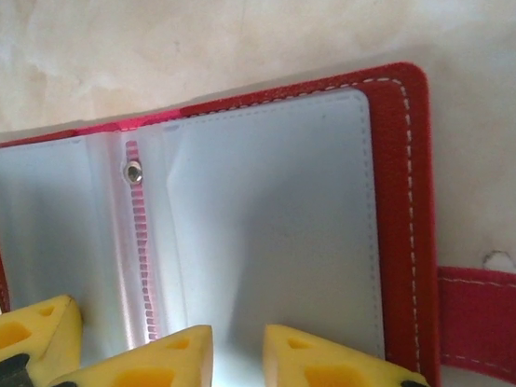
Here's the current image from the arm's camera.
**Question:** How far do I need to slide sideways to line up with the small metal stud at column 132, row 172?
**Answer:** Left: 3.2 cm

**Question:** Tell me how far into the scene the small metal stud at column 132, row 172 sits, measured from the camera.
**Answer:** 10.9 cm

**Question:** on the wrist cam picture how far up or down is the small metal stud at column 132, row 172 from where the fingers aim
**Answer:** Up: 3.4 cm

